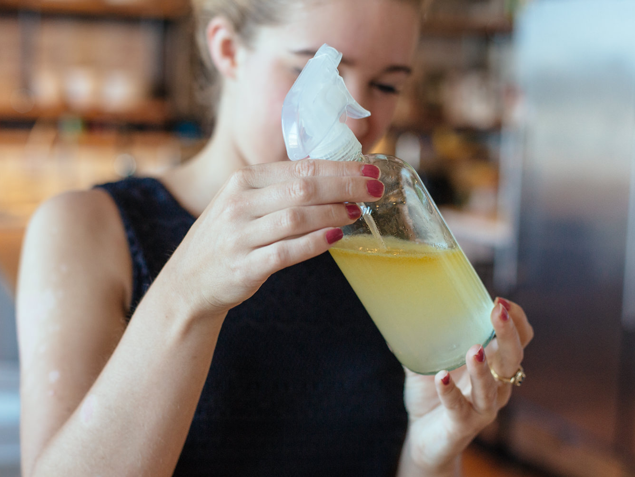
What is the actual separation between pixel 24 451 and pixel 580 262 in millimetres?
2547

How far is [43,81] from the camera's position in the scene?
411 centimetres

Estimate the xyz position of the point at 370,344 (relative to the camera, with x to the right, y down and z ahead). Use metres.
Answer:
(0.07, 0.14, 0.94)

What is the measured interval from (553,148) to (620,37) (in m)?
0.53

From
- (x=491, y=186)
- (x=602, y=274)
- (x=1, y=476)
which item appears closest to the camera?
(x=1, y=476)

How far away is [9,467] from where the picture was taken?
1362 millimetres

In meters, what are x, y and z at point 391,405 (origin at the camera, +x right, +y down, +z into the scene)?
(0.10, 0.22, 0.93)

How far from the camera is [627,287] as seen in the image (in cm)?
265

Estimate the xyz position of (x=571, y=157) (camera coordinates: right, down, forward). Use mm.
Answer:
(1071, -341, 2948)

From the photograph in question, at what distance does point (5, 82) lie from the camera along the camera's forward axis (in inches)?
168

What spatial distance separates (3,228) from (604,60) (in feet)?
8.54

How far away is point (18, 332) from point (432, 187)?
3766mm

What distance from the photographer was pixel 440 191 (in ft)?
14.6

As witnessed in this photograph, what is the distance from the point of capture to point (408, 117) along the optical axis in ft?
15.1

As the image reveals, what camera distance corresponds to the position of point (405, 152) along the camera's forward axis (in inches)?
183

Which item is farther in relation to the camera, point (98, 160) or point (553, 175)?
point (98, 160)

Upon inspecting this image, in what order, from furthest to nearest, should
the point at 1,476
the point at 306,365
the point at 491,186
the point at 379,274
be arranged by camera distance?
the point at 491,186, the point at 1,476, the point at 306,365, the point at 379,274

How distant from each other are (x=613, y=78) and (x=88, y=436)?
2.61 meters

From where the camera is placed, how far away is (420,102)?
4.73 m

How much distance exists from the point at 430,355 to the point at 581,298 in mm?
2356

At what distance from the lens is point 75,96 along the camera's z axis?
13.7 ft

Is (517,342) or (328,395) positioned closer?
(517,342)
